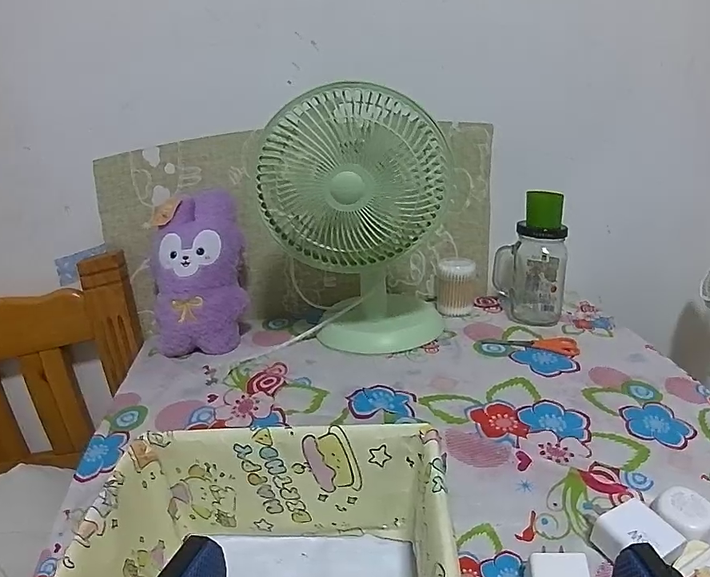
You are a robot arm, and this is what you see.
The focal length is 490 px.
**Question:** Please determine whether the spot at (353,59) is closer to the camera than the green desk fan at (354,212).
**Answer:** No.

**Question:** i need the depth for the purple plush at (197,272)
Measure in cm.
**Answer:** 62.3

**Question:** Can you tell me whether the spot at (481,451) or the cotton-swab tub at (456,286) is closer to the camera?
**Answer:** spot at (481,451)

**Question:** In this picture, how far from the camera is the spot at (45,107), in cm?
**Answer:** 60.8

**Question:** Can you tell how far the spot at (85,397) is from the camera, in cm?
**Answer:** 73.8

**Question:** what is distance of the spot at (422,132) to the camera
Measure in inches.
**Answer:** 19.5

